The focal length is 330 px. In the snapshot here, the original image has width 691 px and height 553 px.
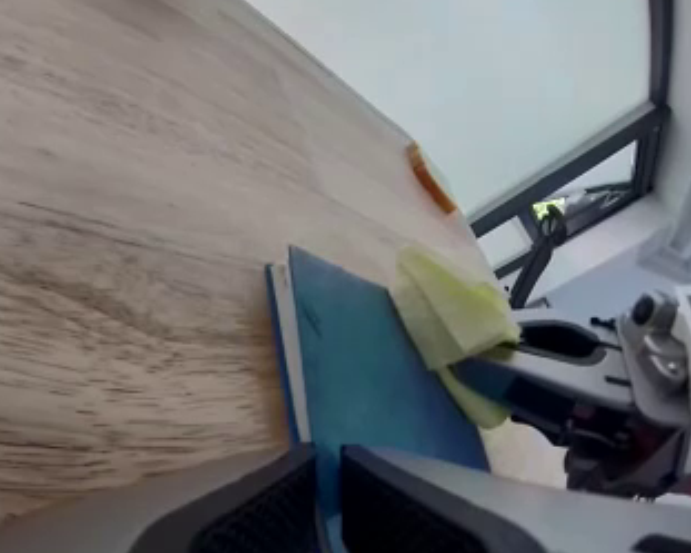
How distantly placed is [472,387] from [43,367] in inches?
7.51

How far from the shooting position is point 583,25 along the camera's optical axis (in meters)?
0.851

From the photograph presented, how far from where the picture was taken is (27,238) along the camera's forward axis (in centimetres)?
7.1

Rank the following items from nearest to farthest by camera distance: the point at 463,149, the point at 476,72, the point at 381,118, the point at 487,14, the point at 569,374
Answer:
the point at 569,374, the point at 381,118, the point at 487,14, the point at 476,72, the point at 463,149

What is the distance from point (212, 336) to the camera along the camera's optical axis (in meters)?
0.106

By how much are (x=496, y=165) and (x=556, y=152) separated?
34.2 cm

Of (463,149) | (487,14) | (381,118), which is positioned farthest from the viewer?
(463,149)

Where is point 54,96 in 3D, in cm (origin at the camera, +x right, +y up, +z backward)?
(-11.1, 7.1, -9.4)

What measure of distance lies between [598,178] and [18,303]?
2.559m

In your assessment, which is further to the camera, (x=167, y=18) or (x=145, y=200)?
(x=167, y=18)

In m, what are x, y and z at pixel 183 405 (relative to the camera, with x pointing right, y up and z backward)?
(-0.046, -0.037, -0.086)

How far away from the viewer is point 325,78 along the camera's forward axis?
1.338ft

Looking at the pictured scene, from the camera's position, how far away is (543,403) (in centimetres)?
15.6

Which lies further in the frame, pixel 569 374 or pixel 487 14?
pixel 487 14

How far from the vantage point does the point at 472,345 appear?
6.43 inches

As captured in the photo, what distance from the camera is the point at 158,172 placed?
0.120 m

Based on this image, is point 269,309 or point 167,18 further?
point 167,18

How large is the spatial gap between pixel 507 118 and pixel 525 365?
1.322 meters

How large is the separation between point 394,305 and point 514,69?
1.200 meters

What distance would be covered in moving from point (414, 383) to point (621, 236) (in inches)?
103.77

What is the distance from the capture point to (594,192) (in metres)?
1.984

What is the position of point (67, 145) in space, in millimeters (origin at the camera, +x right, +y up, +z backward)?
(-97, 47, -92)

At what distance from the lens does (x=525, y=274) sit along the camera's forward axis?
152.6 centimetres
